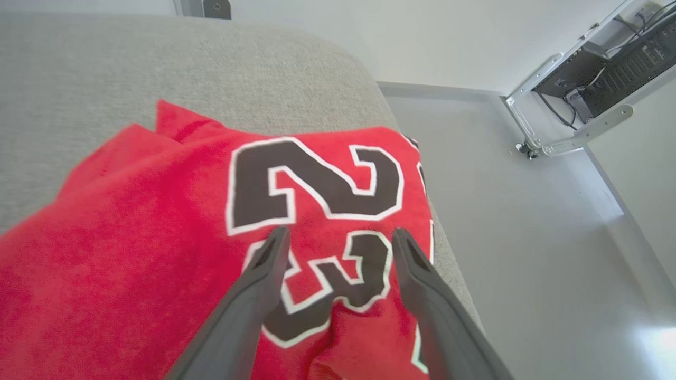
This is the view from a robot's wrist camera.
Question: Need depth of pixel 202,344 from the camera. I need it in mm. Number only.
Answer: 61

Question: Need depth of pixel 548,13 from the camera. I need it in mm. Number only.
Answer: 592

